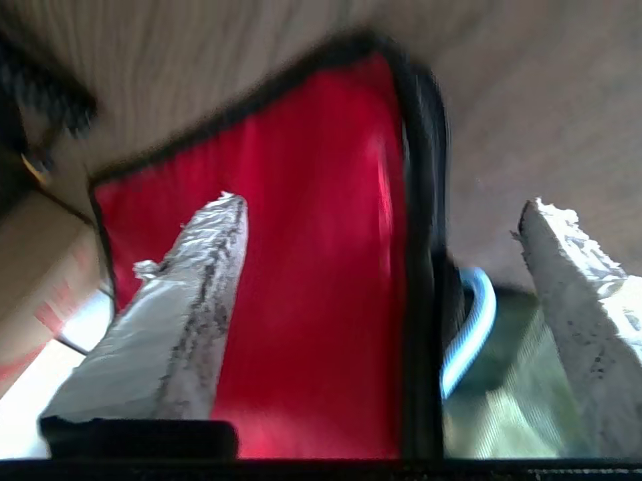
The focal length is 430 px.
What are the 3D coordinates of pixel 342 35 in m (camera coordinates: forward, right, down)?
(0.145, 0.007, -0.068)

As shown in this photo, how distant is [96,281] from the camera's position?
0.564 meters

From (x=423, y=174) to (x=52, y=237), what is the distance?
414 mm

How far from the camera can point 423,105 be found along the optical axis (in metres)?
0.145

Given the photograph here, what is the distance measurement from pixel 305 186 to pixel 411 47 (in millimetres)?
84

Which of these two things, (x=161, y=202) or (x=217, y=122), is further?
(x=161, y=202)

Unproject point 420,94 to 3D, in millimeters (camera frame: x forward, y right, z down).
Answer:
(144, 33, -49)

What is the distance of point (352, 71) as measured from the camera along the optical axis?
150 millimetres

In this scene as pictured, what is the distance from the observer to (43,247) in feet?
1.437

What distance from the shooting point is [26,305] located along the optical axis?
420mm

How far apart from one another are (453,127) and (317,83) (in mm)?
52

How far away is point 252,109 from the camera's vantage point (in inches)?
7.67

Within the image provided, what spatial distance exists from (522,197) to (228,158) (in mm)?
145

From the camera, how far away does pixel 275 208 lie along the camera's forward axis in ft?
0.722

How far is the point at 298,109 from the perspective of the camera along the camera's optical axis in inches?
6.99

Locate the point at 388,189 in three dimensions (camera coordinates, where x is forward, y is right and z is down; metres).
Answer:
(0.173, 0.027, -0.020)

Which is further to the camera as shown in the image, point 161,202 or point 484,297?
point 161,202

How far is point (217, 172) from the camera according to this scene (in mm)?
246

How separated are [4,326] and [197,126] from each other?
1.043ft

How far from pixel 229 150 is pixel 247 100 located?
0.039 m
